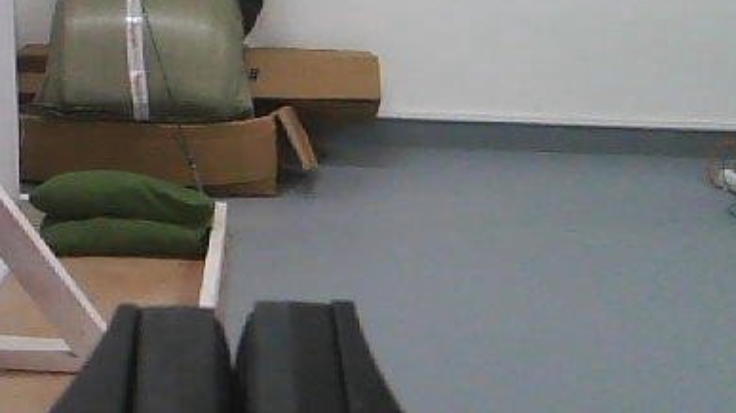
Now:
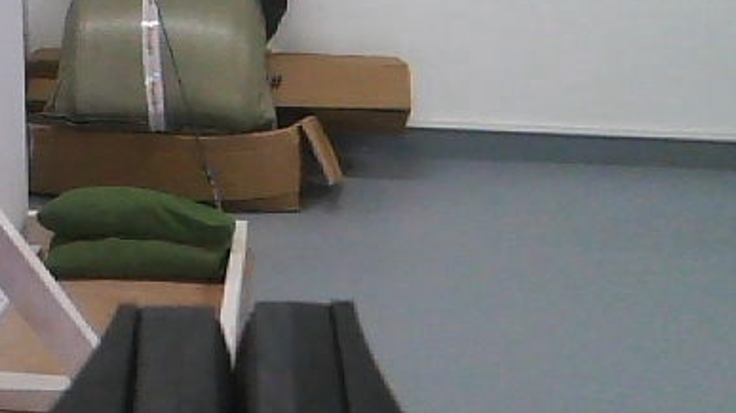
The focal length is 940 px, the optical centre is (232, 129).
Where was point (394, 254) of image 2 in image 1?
[365, 233]
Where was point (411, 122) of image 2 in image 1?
[381, 112]
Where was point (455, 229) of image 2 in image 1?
[422, 210]
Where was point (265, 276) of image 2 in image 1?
[244, 253]
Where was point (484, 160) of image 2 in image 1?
[451, 149]
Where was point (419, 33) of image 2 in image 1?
[389, 28]
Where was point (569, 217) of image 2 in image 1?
[529, 200]
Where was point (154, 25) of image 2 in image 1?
[138, 21]
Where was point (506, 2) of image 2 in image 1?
out of view
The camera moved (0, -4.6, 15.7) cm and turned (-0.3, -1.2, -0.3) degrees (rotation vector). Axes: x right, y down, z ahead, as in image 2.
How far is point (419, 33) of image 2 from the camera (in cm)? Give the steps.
In image 1: (389, 28)
Lens distortion: small
With the camera's turn undone = (389, 28) rotated by (0.3, 1.2, 0.3) degrees = (410, 24)
Shift in x = 410 - 419 = -9 px, too small to triangulate
Depth by eye ~ 308.5 cm
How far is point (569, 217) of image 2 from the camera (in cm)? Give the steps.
In image 1: (529, 200)
Lens distortion: small
With the camera's turn undone = (529, 200) rotated by (0.3, 1.2, 0.3) degrees = (550, 197)
Shift in y = 197 - 217 = -20 px
Pixels from centre = 197 - 129 = 68 px
Depth = (focal length * move down - pixels from centre * move ahead) / shift = (940 * (-4.6) - 68 * 15.7) / (-20) = (-4324 - 1067.6) / (-20) = -5391.6 / (-20) = 269.6 cm
